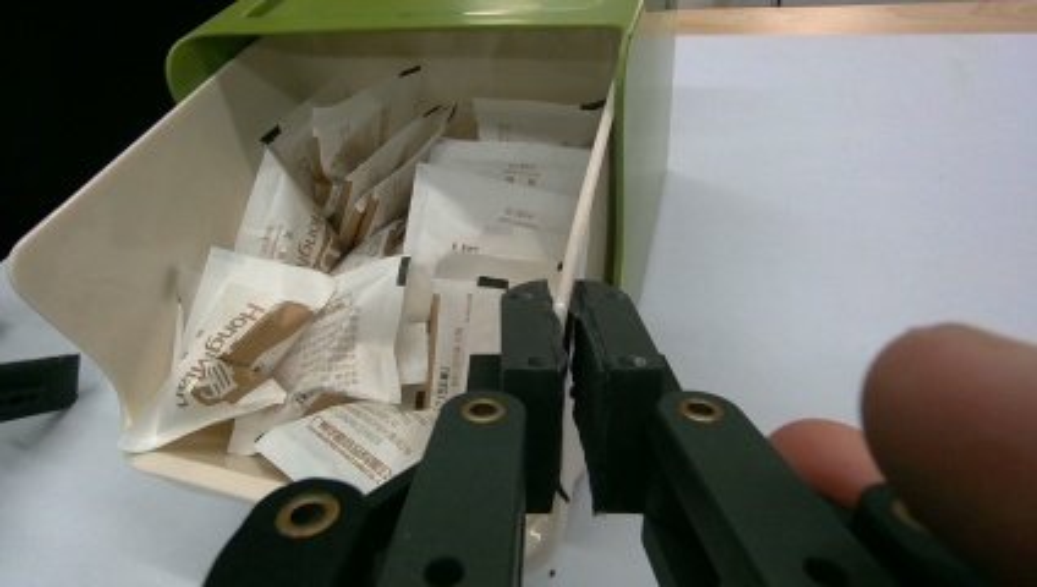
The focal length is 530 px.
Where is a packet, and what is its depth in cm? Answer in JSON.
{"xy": [260, 299], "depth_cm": 16.4}
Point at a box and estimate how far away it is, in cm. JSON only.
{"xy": [558, 52], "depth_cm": 18.6}
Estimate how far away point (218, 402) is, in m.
0.156
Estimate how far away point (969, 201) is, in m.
0.240
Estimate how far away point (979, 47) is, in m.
0.317
